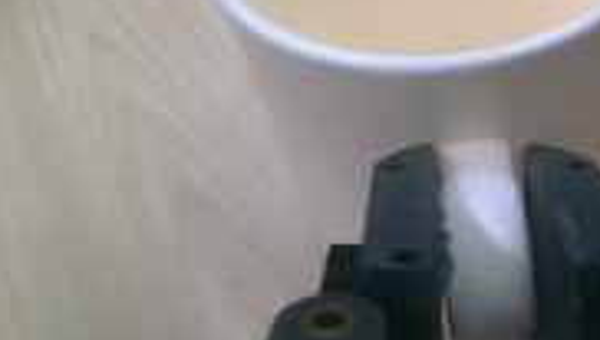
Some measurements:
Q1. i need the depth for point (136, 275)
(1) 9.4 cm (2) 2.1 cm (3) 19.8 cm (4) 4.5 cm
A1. 3

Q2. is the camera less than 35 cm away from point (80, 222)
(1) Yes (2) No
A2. 1

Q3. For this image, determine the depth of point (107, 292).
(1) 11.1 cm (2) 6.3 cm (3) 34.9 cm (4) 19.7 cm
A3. 4

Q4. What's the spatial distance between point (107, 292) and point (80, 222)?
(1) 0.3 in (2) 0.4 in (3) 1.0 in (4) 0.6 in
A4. 3

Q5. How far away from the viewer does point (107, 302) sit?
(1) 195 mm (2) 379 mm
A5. 1

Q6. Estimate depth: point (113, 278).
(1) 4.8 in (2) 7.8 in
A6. 2

